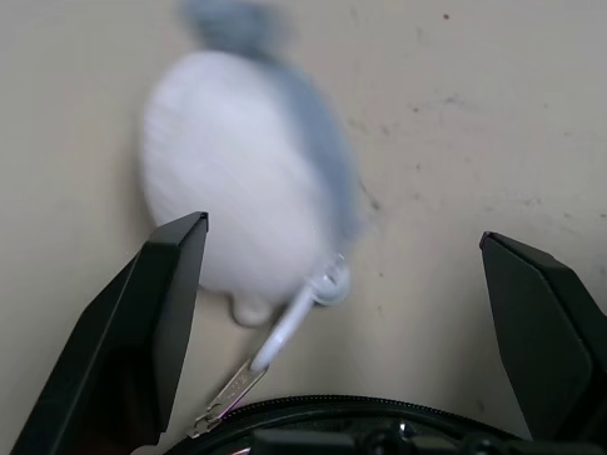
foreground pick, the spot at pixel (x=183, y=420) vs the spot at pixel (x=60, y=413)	spot at pixel (x=60, y=413)
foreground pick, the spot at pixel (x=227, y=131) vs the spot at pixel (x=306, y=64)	spot at pixel (x=227, y=131)
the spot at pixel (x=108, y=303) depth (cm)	8.7
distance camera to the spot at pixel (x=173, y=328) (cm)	9.6
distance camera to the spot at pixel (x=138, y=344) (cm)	7.9
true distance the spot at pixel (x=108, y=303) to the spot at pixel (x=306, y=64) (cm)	23.9
